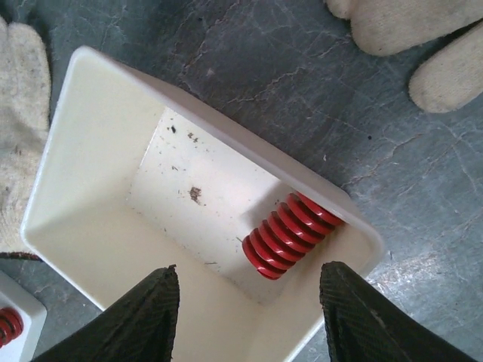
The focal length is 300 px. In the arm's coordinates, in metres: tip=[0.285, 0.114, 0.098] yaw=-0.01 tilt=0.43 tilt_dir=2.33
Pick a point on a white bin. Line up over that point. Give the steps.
White bin: at (152, 181)
Going straight down, the gripper lands at: (276, 228)
Offset right in the picture ≈ -0.092 m
Offset up in the picture ≈ 0.016 m
Picture right, in the arm's axes = (cos(yaw), sin(yaw)) = (cos(-0.01), sin(-0.01)) = (1.000, -0.010)
Picture up, in the arm's axes = (-sin(yaw), cos(yaw)) = (0.010, 1.000)
Move = offset right × picture right + offset up × picture up = -0.092 × (1.000, -0.010) + 0.016 × (0.010, 1.000) = (-0.092, 0.017) m
New position = tip + move = (0.285, 0.114) + (-0.092, 0.017) = (0.193, 0.131) m
Length of the move = √((-0.092)² + 0.017²) = 0.094 m
Lined up before the move (within 0.02 m)? 0.094 ≥ 0.02, so no
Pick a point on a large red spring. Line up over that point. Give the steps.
Large red spring: at (294, 228)
Going straight down, the gripper lands at: (276, 228)
Offset right in the picture ≈ 0.010 m
Offset up in the picture ≈ 0.001 m
Picture right, in the arm's axes = (cos(yaw), sin(yaw)) = (cos(-0.01), sin(-0.01)) = (1.000, -0.010)
Picture up, in the arm's axes = (-sin(yaw), cos(yaw)) = (0.010, 1.000)
Move = offset right × picture right + offset up × picture up = 0.010 × (1.000, -0.010) + 0.001 × (0.010, 1.000) = (0.010, 0.001) m
New position = tip + move = (0.285, 0.114) + (0.010, 0.001) = (0.295, 0.115) m
Length of the move = √(0.010² + 0.001²) = 0.010 m
Lined up before the move (within 0.02 m)? 0.010 < 0.02, so yes
